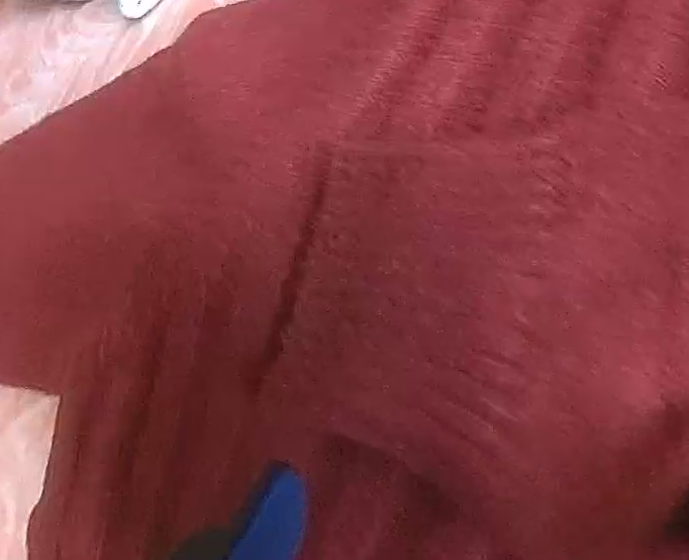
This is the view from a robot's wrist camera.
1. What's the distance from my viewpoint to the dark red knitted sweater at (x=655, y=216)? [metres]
Along the camera's viewing axis, the dark red knitted sweater at (x=655, y=216) is 0.119 metres out.
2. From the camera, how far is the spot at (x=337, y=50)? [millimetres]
From the lens, the spot at (x=337, y=50) is about 188 millimetres away.
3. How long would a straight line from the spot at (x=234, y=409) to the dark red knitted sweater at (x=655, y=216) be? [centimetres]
In the real scene, the spot at (x=234, y=409) and the dark red knitted sweater at (x=655, y=216) are separated by 11.3 centimetres, point to point.
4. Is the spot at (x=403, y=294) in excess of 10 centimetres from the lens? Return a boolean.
True
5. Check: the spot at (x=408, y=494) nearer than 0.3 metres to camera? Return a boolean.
True
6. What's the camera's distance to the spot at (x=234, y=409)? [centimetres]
The estimated depth of the spot at (x=234, y=409) from the camera is 15.9 centimetres.
